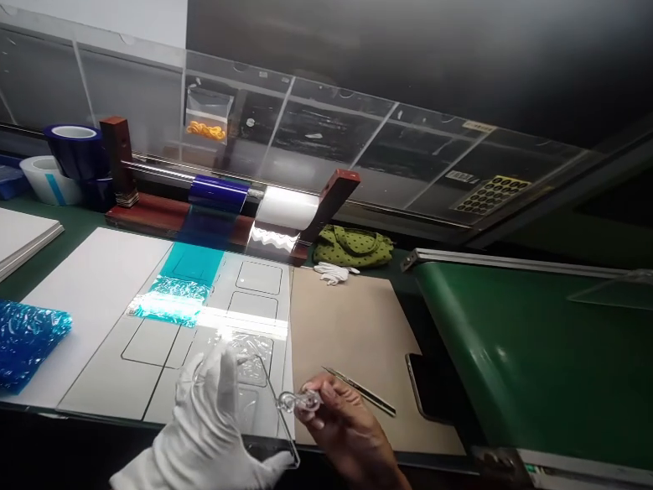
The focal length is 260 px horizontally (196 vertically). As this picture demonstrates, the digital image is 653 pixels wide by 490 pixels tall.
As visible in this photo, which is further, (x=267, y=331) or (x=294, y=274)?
(x=294, y=274)

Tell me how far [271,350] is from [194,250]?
361mm

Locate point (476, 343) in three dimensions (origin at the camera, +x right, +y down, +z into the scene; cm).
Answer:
(24.5, 22.6, 53.9)

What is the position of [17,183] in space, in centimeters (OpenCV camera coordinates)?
(-84.6, -23.3, 51.9)

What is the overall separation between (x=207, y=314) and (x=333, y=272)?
38.1cm

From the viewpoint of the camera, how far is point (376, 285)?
830 mm

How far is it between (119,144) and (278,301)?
0.60 meters

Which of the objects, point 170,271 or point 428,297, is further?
point 428,297

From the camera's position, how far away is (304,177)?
77.9 centimetres

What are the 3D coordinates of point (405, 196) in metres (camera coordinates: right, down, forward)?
(0.206, -0.177, 0.820)

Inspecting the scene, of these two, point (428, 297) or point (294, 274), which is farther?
point (294, 274)

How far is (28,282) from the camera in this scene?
1.360ft

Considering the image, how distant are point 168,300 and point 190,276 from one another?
9.3 centimetres

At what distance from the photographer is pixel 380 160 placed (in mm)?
710

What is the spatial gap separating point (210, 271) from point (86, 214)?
0.42 metres

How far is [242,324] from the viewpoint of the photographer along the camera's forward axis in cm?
54.0

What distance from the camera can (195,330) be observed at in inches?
18.91

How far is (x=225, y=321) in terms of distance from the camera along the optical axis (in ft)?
1.73

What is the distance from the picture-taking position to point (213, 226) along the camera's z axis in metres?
0.62

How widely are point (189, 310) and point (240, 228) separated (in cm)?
29.7

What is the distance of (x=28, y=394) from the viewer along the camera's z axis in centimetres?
28.7
